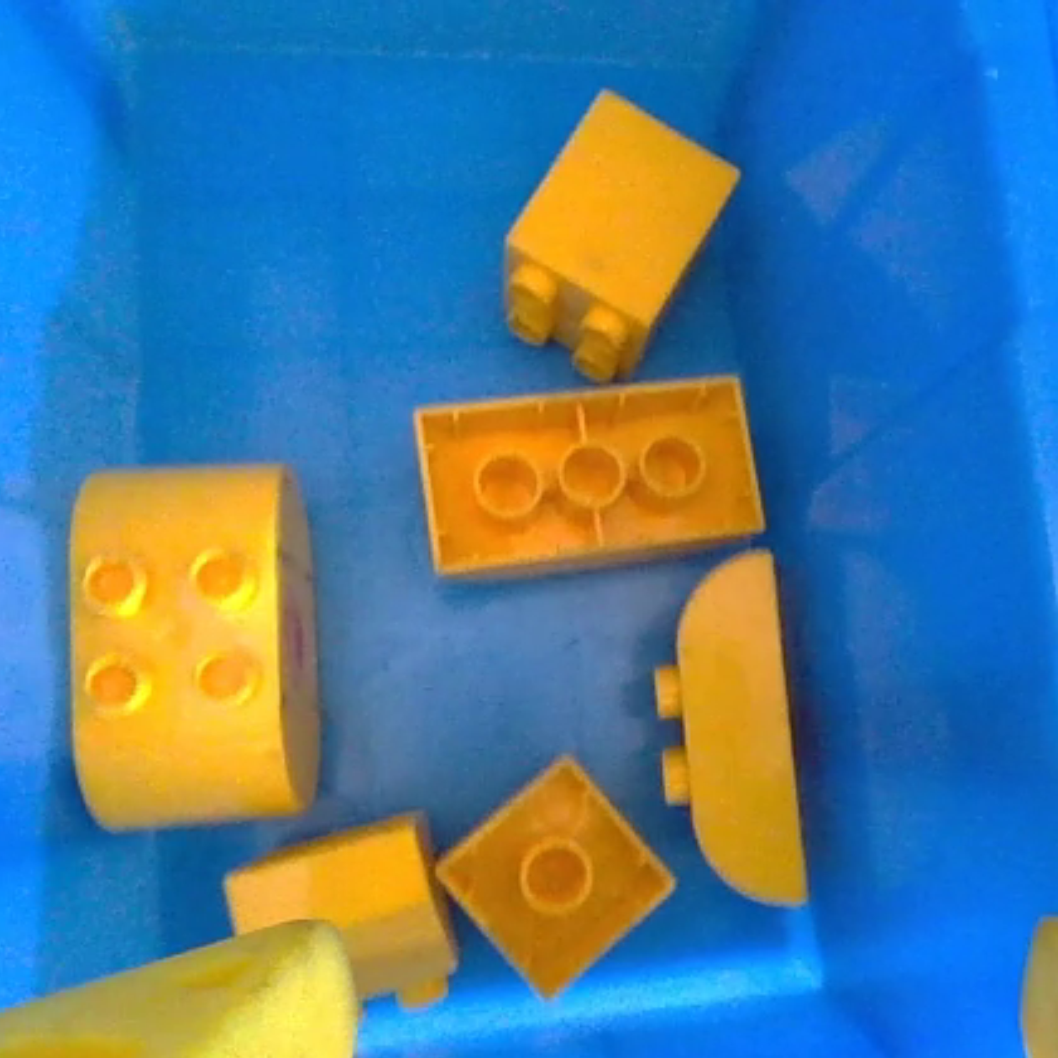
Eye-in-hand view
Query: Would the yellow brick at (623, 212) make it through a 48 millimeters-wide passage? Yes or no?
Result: Yes.
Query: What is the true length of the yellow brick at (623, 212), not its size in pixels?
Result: About 46 millimeters.
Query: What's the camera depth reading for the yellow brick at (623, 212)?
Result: About 189 millimeters.
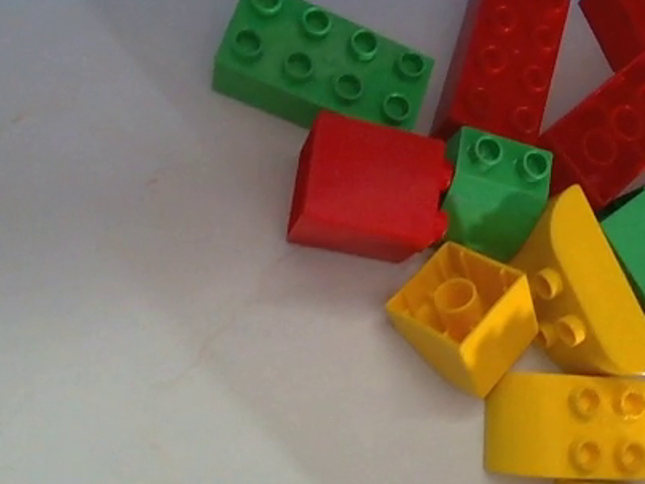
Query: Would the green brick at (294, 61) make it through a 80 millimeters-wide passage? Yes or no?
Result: Yes.
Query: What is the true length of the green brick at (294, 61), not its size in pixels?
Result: About 60 millimeters.
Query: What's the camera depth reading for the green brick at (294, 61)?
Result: About 189 millimeters.
